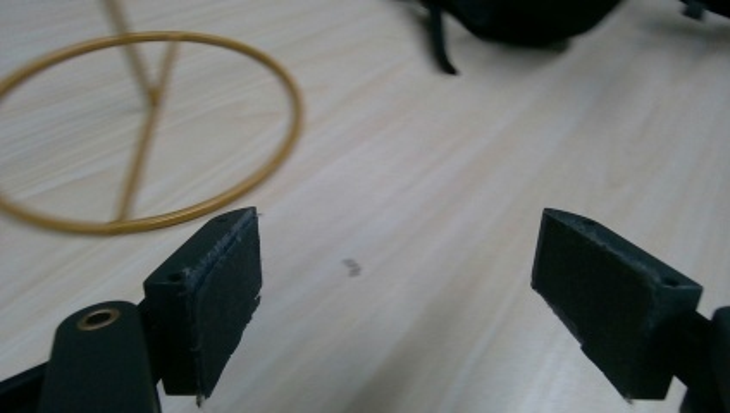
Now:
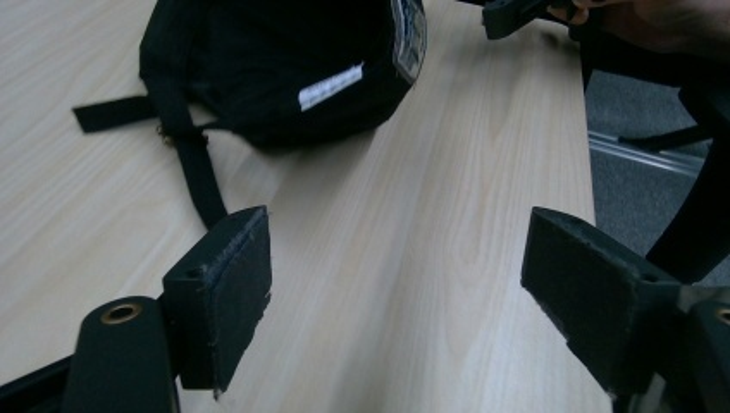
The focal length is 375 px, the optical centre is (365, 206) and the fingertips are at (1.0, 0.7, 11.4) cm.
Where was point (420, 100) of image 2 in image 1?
[612, 44]
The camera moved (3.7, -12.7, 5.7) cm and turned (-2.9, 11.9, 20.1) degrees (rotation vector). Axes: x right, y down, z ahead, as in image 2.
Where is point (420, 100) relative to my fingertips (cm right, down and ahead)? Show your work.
In image 1: (612, 44)
Lens distortion: small
Without the rotation = (612, 44) rotated by (2.9, -11.9, -20.1) degrees = (452, -21)
Disparity in y = -21 − 100 = -121 px
Pixels from centre = -21 − 206 = -227 px
Depth = (focal length × move down − pixels from centre × move ahead) / disparity = (375 × (-12.7) − (-227) × 5.7) / (-121) = (-4762.5 − (-1293.9)) / (-121) = -3468.6 / (-121) = 28.7 cm
Right of the camera = (x − centre x) × depth / focal length = (420 − 365) × 28.7 / 375 = 4.2 cm
Down from the camera = (y − centre y) × depth / focal length = (100 − 206) × 28.7 / 375 = -8.1 cm
Offset = (right, down, depth) − fingertips = (4.2, -8.1, 28.7) − (1.0, 0.7, 11.4) = (3.2, -8.8, 17.3) cm
Would the fingertips close on that exact spot? no
